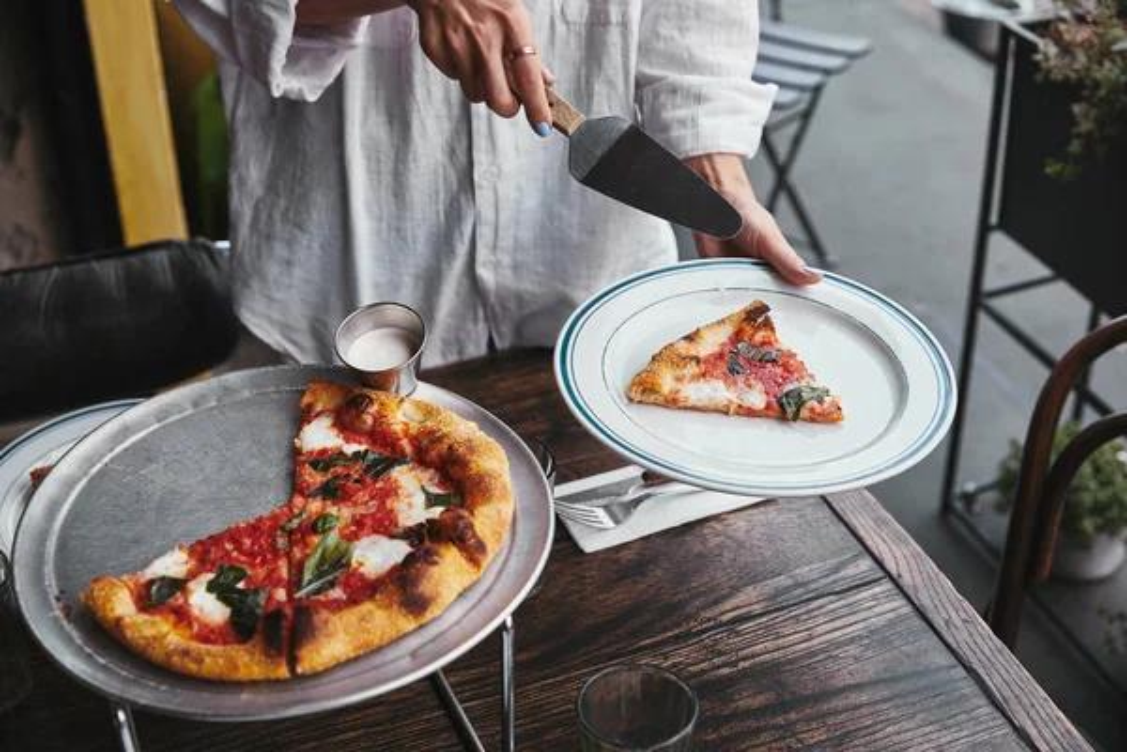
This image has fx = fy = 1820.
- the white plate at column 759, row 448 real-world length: 1.0 ft
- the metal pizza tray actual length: 1.1 ft
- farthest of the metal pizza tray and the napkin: the napkin
